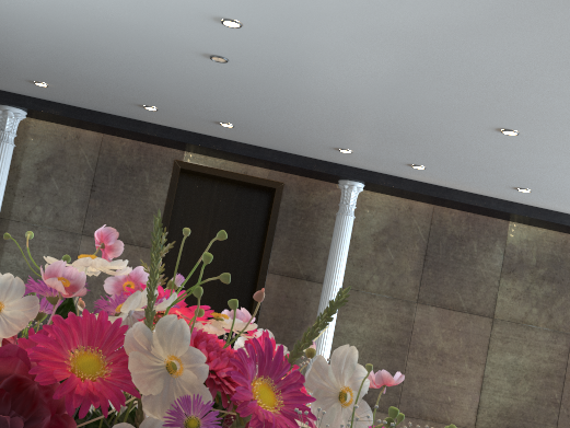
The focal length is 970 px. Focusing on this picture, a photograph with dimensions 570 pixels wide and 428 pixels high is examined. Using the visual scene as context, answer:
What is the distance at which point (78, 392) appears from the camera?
0.56m

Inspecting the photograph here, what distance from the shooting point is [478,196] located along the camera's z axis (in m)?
8.40

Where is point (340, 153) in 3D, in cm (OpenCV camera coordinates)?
(45, -48, 782)

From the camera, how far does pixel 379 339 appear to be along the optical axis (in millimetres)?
8576

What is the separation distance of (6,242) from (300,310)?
2592 millimetres

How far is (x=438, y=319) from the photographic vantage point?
8.68m

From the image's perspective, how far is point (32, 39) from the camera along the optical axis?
6.14 meters

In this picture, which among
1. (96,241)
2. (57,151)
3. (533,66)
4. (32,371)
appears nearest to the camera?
(32,371)

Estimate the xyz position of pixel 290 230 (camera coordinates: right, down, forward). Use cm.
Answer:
(5, 15, 855)

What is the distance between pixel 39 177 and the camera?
27.1 ft

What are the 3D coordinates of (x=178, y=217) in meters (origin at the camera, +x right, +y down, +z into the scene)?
(-0.95, 0.03, 8.64)

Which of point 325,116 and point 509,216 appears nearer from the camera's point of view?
point 325,116

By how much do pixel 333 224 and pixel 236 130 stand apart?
4.72 ft

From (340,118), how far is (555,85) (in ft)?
6.10

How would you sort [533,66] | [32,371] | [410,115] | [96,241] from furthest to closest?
[410,115] → [533,66] → [96,241] → [32,371]

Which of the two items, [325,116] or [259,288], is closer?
[325,116]

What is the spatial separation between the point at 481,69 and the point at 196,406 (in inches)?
186

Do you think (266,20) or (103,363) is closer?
(103,363)

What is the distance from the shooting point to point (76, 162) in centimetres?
831

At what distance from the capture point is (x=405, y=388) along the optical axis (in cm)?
856

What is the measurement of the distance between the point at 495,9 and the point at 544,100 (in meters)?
1.29

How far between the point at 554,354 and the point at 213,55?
4746 mm

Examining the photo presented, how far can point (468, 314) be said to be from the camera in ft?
28.6
